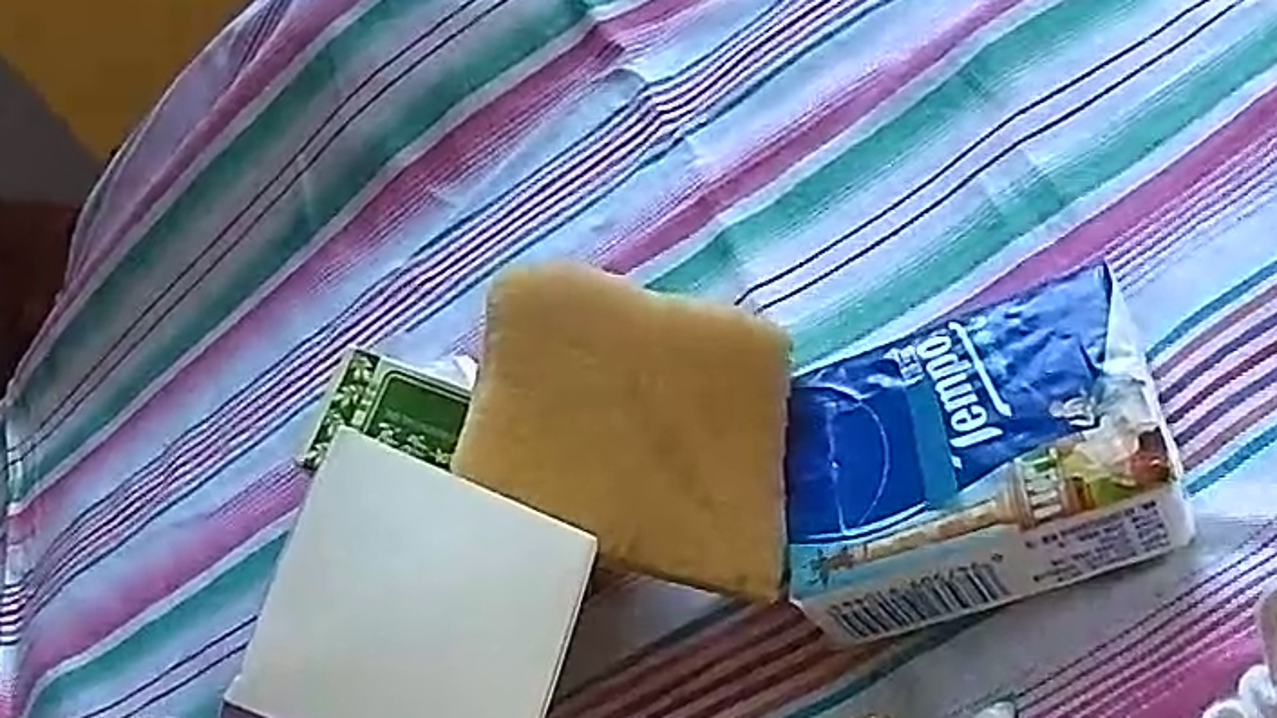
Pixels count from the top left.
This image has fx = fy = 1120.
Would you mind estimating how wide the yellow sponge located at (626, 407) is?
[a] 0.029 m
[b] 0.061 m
b
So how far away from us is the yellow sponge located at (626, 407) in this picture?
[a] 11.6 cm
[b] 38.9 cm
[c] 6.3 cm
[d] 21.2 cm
d
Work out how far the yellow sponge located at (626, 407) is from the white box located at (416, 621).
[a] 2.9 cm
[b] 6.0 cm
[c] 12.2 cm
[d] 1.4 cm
b
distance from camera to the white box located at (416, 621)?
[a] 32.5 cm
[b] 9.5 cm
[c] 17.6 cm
c
